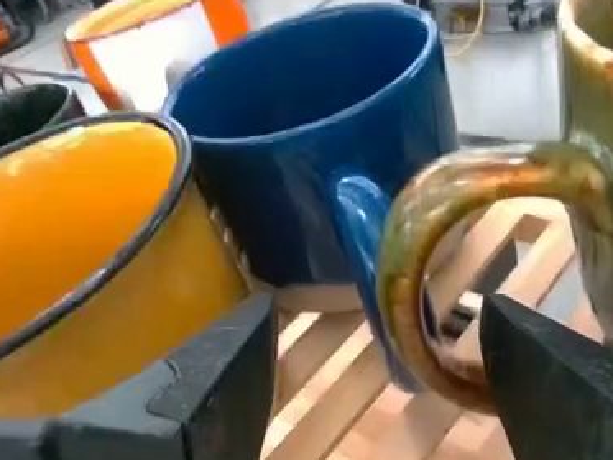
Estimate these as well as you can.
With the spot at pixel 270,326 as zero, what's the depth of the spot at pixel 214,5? roughly 0.152 metres
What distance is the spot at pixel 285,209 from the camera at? roughly 0.169 metres
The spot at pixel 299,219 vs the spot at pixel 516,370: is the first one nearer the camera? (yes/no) no
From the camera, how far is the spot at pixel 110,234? roughly 0.190 metres
